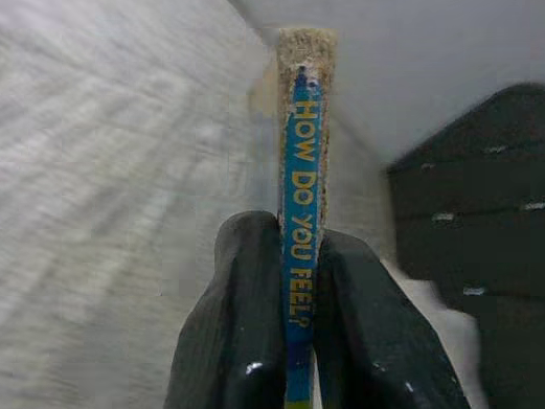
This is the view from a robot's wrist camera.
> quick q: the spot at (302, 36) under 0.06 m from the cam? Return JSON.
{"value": false}
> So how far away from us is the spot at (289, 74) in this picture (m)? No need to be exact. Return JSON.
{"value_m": 0.08}
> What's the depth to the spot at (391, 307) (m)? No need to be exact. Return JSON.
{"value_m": 0.07}
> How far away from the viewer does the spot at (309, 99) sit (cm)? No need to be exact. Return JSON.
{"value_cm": 8}
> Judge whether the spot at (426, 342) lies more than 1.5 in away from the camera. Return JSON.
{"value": true}
